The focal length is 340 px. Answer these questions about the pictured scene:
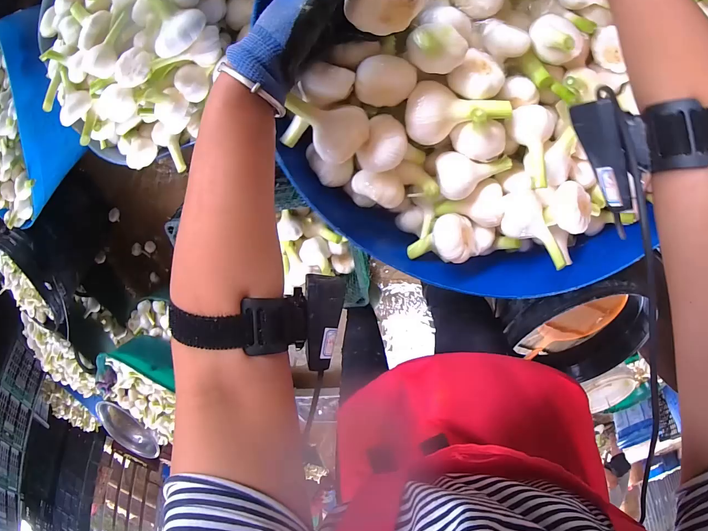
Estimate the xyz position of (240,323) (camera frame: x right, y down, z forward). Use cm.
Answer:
(-7.1, 3.5, 19.9)

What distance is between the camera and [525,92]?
277 millimetres

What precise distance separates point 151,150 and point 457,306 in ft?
1.942

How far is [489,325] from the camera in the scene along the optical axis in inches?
19.35

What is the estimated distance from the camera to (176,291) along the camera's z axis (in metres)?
0.198

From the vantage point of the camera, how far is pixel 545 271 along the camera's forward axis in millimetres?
396

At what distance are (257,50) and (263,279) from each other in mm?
149

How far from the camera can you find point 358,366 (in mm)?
732

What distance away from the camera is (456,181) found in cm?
31.8

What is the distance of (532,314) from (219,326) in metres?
0.509

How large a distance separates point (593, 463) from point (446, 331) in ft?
1.060

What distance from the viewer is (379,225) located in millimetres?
399

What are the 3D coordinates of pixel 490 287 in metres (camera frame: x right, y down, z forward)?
(0.167, 0.027, 0.392)

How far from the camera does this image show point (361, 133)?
0.283 m

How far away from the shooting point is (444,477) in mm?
212

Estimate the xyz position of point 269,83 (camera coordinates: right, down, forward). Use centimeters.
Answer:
(-6.1, -11.8, 19.7)
